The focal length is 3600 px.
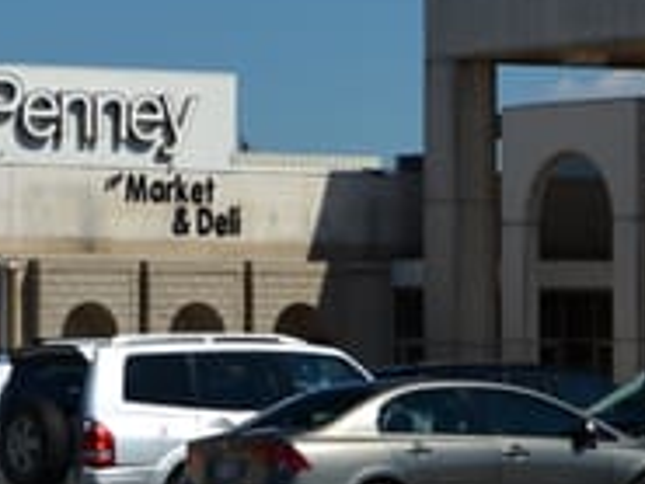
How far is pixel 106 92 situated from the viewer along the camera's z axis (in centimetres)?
6701

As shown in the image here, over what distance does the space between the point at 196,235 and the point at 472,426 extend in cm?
3329

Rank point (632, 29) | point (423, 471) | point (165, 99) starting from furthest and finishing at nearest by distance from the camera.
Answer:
point (165, 99)
point (632, 29)
point (423, 471)

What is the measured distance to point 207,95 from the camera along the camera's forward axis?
68464 millimetres

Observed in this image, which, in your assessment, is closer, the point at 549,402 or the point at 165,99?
the point at 549,402

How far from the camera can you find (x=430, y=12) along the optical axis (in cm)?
5977

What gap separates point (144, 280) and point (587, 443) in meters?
31.3

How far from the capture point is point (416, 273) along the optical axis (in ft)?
204

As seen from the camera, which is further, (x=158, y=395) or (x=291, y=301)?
(x=291, y=301)

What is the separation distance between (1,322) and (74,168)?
9.99 ft

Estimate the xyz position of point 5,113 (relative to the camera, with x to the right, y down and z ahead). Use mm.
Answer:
(-5751, -2346, 65876)

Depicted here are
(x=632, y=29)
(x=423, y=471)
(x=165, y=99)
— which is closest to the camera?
(x=423, y=471)

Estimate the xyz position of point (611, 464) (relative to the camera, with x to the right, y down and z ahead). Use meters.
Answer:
(2.26, 1.74, 28.11)

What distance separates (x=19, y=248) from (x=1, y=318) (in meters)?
1.36

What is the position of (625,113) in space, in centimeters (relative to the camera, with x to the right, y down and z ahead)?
(494, -210, 5862)

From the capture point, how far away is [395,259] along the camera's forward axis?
207 ft

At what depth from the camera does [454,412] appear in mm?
27720

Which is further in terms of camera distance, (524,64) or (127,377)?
(524,64)

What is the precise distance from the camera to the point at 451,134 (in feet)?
197

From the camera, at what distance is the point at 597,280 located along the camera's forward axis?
61.6 metres

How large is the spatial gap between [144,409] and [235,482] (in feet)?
5.82

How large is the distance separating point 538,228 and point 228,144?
9537 mm

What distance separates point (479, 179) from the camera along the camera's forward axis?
60071 mm
